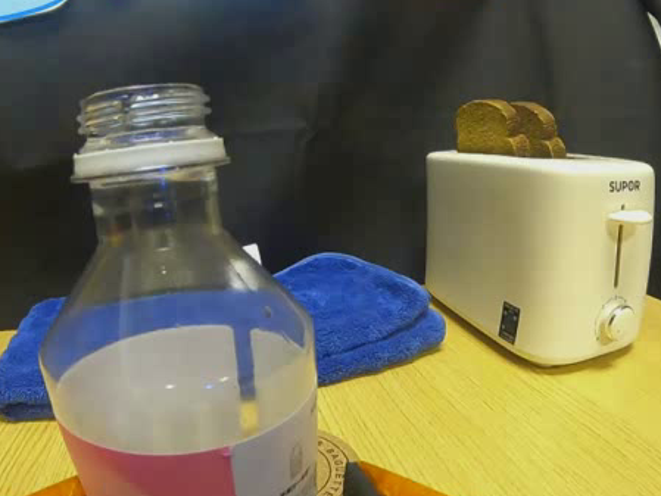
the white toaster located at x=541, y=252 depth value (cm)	30.1
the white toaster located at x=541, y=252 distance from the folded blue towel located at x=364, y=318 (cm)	14.3
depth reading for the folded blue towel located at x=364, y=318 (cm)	35.0
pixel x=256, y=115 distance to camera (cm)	44.4
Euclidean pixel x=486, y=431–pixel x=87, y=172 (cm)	26.2
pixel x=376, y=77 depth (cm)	48.3
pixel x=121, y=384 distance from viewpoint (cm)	7.2
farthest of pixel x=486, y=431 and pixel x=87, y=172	pixel x=486, y=431
